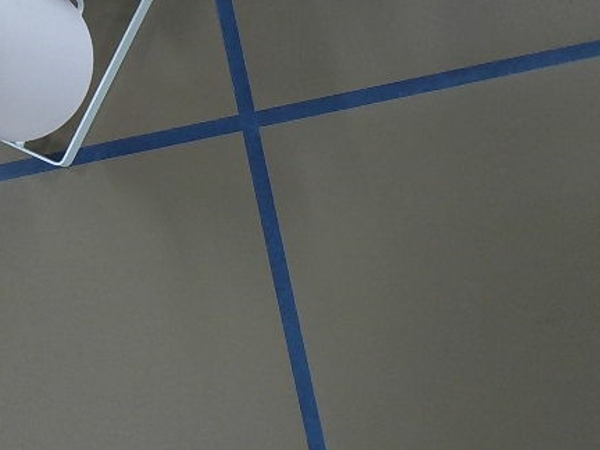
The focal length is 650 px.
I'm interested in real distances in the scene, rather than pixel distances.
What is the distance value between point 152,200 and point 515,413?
249 mm

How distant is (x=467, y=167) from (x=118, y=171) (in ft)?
0.68

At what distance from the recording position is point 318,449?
15.32 inches

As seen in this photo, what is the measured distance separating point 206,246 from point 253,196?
0.134ft

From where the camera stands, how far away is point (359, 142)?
1.265 feet

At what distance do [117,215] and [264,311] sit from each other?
0.342ft

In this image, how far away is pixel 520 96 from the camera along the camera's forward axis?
1.275ft

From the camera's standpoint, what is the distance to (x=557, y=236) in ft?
1.28

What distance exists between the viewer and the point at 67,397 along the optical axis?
0.38 metres

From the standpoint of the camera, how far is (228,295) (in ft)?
1.26

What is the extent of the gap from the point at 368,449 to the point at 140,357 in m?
0.14

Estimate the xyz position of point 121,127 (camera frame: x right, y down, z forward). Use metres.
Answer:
(-0.107, -0.058, 0.379)

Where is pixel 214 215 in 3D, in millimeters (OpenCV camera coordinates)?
(-51, -5, 383)

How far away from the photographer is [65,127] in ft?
1.23

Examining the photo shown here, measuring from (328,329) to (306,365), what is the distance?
0.03 metres

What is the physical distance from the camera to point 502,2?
0.39 meters

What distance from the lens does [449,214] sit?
38.9cm

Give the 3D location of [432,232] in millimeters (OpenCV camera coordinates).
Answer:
(79, 4, 389)
